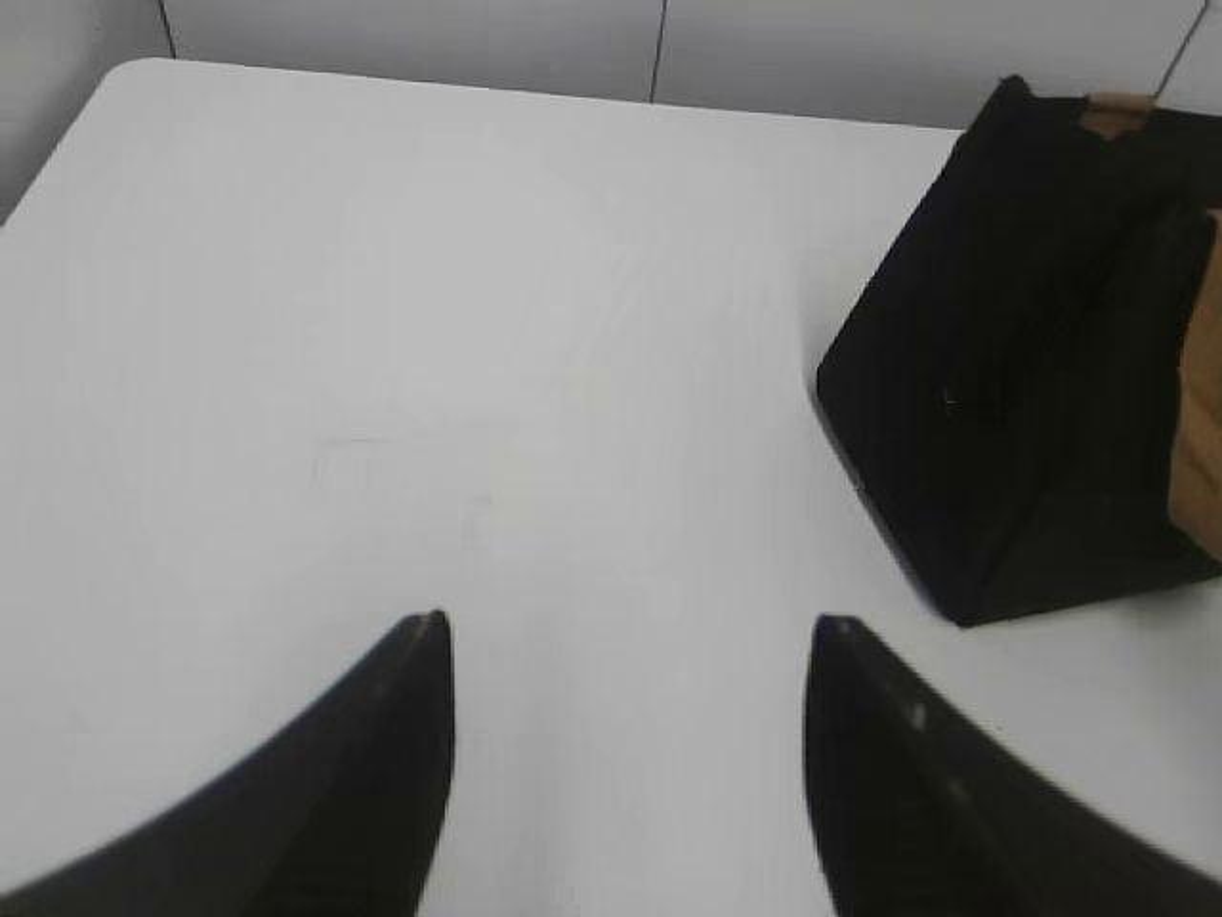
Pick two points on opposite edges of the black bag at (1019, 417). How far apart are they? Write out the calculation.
True span ≈ 22.2 cm
Endpoints: (1019, 81), (1019, 614)
Span in the image = 614 − 81 = 533 px
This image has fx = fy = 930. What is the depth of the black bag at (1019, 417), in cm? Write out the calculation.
Distance = focal length × true span / span in the image = 930 × 22.2 / 533 = 38.7 cm
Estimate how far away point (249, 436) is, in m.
0.461
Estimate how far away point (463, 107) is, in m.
0.696
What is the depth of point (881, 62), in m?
0.722
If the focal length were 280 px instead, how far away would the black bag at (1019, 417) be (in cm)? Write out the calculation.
Distance = focal length × true span / span in the image = 280 × 22.2 / 533 = 11.7 cm
